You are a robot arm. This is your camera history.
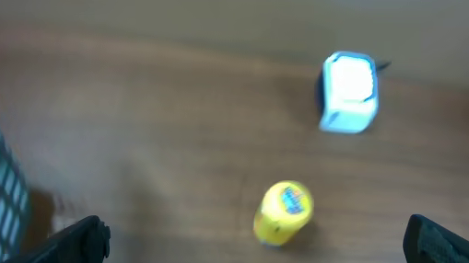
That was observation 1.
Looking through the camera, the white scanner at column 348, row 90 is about 50.9 cm away.
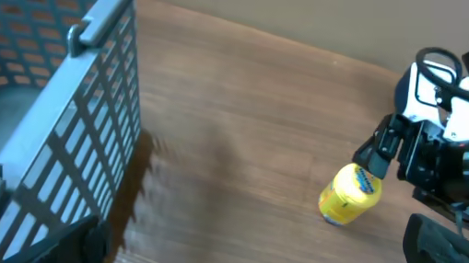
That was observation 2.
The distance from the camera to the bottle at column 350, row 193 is 35.3 cm.
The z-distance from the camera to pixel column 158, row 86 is 53.7 cm.
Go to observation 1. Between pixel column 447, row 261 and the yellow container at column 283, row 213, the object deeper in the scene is the yellow container at column 283, row 213.
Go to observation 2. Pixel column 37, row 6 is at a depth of 35.1 cm.
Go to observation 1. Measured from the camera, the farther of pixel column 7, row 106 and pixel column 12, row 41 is pixel column 12, row 41.
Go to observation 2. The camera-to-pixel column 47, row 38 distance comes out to 38.6 cm.
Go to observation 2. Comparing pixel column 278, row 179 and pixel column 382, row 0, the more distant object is pixel column 382, row 0.
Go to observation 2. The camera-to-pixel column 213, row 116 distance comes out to 51.1 cm.
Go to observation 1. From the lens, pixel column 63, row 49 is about 57.4 cm away.
